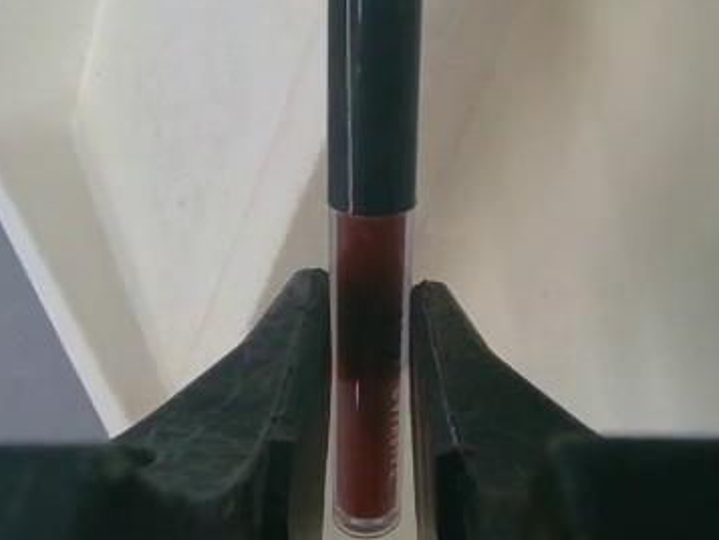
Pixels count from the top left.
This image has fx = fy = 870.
> Measured from the camera, is point (228, 412) farther than the dark red gloss tube near (371, 87)? (Y/N)
N
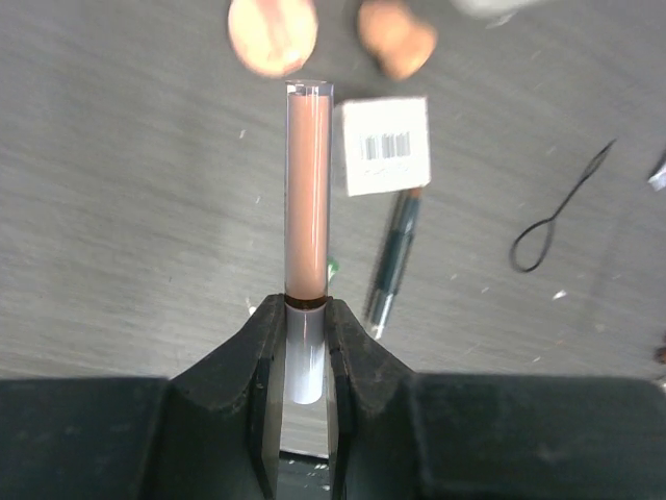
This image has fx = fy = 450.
> Measured from the camera, is point (460, 131) farther than the pink round puff near (273, 36)? (Y/N)
Y
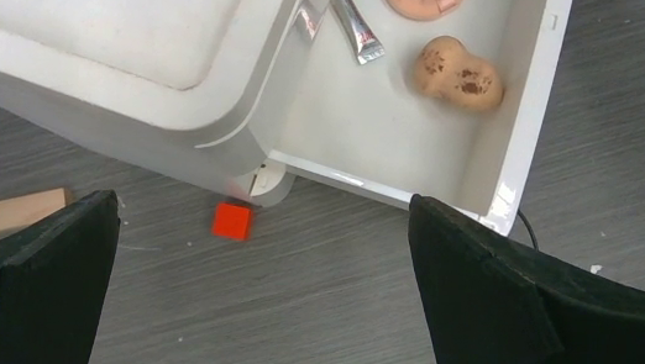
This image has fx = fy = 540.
> Measured from the camera, is point (431, 35) farther than the open drawer near (538, 26)? (Y/N)
Y
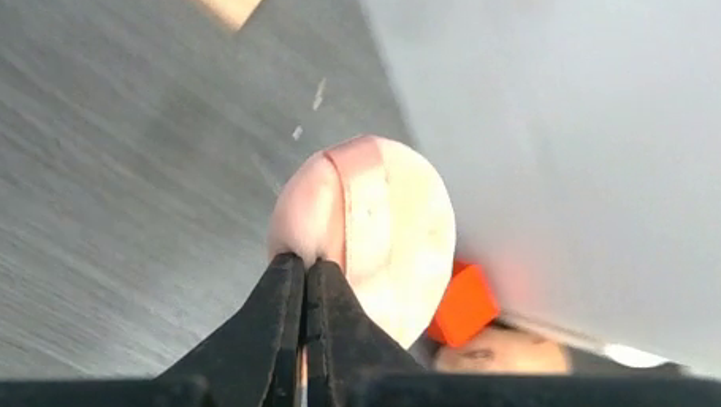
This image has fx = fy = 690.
> Measured from the camera, is point (273, 87) farther than point (336, 214)? (Y/N)
Y
